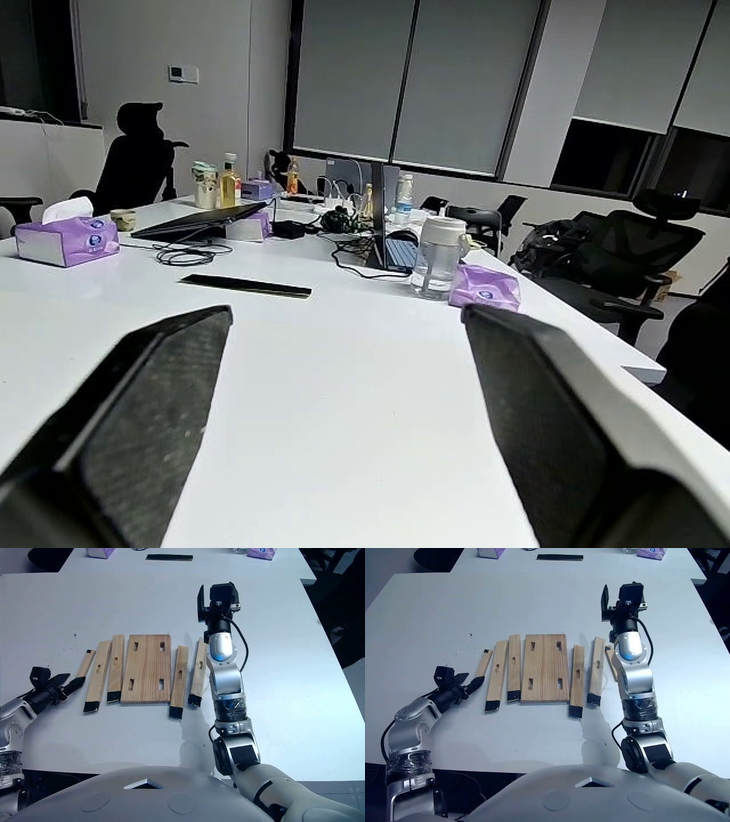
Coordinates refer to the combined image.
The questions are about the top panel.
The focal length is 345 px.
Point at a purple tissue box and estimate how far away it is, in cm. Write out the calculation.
Position in the image: (65, 241)
Edge pixels: (64, 219), (70, 266)
Apparent size = √((70 - 64)² + (266 - 219)²) = 47 px
True size ≈ 7.8 cm
Distance from the camera = focal length × true size / apparent size = 345 × 7.8 / 47 = 57.3 cm
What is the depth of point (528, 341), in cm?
6.9
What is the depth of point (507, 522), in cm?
24.7
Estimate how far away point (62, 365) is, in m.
0.340
